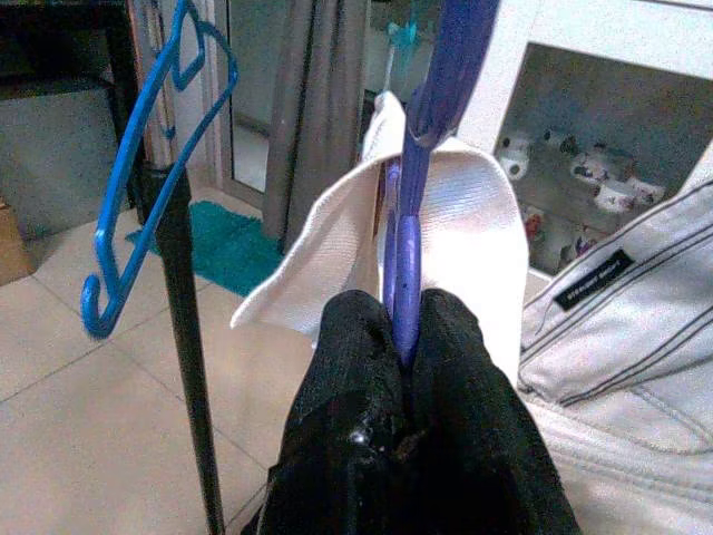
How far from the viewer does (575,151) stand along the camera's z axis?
68.2 cm

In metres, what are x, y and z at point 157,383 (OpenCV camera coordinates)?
(-0.438, 0.273, 1.000)

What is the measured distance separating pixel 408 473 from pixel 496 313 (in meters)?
0.082

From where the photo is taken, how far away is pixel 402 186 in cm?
8.6

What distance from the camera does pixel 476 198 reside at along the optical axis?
121 mm

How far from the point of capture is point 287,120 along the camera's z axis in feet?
3.683

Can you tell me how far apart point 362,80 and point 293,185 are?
13.02 inches

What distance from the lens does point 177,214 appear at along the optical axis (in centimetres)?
33.5

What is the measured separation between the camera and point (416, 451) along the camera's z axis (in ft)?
0.212

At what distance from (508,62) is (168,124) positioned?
0.483 meters

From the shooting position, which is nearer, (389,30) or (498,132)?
(498,132)

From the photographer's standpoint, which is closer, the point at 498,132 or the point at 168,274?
the point at 168,274

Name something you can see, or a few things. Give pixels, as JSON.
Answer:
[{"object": "purple hanger", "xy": [429, 124]}]

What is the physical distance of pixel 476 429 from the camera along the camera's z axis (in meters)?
0.061

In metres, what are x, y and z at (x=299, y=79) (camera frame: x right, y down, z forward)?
(-0.133, -0.425, 1.067)

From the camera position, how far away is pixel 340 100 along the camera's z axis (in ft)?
3.381

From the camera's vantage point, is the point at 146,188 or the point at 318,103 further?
the point at 318,103

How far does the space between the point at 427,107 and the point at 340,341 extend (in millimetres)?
39
